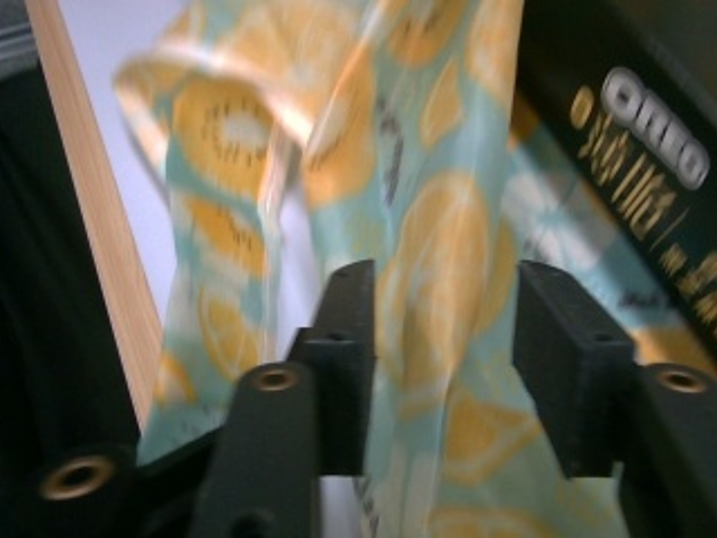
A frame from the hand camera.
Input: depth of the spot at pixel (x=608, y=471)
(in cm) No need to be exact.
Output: 7
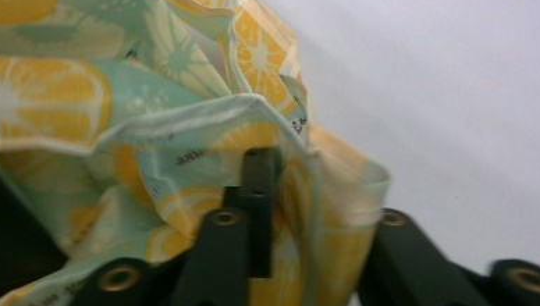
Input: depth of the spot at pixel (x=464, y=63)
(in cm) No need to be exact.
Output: 16
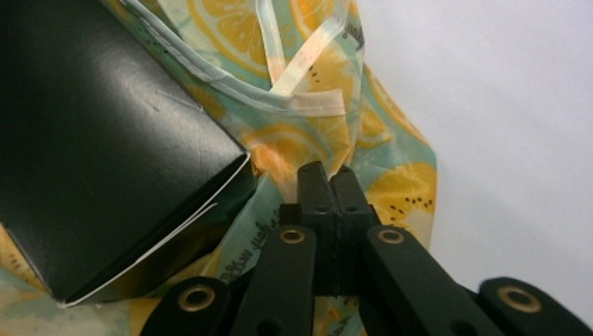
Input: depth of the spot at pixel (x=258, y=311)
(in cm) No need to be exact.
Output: 5
